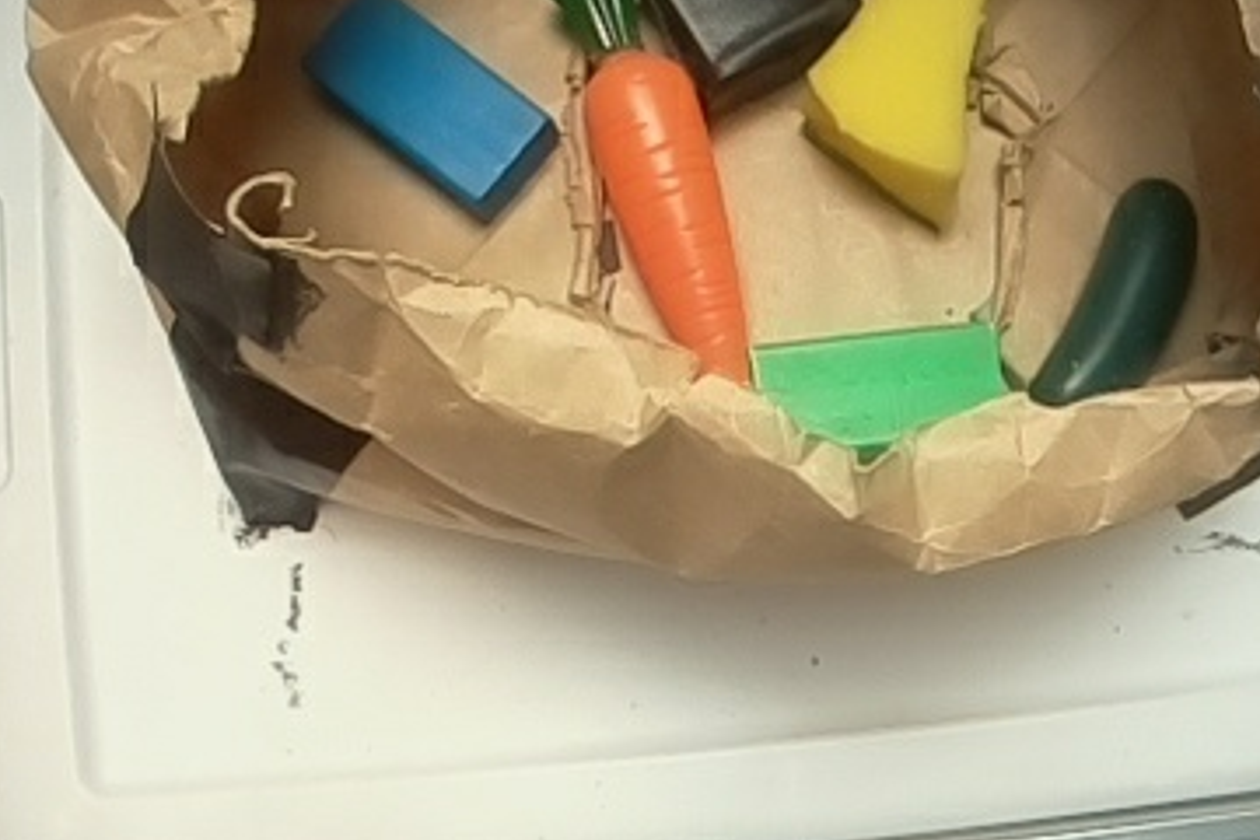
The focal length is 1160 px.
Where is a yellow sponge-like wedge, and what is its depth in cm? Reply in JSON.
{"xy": [887, 106], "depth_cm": 28.3}
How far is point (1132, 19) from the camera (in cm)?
30.5
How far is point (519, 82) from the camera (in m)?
0.31
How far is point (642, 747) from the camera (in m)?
0.30
